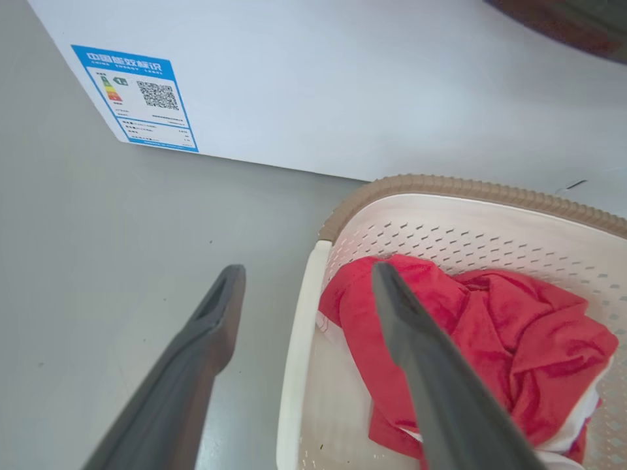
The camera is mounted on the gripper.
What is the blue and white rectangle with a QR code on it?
An energy label sticker

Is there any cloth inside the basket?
Yes, there is cloth lying in the basket.

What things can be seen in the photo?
There is a white appliance with an energy label, a light-coloured basket with a tan rim, red and white cloth, a grey floor and two dark gripper fingers.

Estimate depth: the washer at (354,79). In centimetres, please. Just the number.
20.6

